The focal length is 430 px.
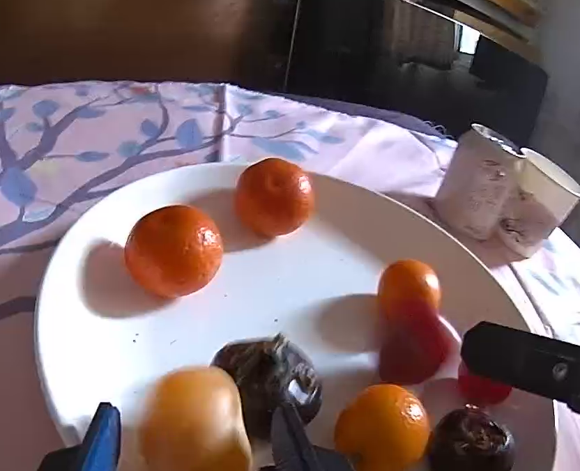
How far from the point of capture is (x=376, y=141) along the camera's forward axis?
0.48 m

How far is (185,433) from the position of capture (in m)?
0.10

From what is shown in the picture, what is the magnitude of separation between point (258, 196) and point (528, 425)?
0.628ft

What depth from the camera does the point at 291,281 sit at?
0.778 feet

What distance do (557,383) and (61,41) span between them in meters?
1.06

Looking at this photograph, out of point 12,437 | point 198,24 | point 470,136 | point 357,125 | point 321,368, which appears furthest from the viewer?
point 198,24

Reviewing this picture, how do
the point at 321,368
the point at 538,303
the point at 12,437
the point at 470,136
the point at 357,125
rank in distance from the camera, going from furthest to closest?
the point at 357,125, the point at 470,136, the point at 538,303, the point at 321,368, the point at 12,437

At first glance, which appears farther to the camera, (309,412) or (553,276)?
(553,276)

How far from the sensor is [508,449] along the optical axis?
0.506 ft

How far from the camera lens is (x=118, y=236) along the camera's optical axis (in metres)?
0.20

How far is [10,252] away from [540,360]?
249mm

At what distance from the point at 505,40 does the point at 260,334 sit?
4.915 ft

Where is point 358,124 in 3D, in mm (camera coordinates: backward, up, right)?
(-509, 136, 87)

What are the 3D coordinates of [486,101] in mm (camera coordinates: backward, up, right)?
(-1262, 454, 659)

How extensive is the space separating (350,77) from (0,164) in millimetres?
963

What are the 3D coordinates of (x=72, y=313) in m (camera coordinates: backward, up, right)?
(-0.151, -0.029, -0.085)

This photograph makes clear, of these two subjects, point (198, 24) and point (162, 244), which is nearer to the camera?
point (162, 244)

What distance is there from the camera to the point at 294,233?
27.5cm

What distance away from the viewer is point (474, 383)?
0.631ft

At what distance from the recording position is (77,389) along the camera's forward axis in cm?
12.3

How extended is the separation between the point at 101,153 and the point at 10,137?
8.6 centimetres

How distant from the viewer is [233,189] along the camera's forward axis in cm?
26.8
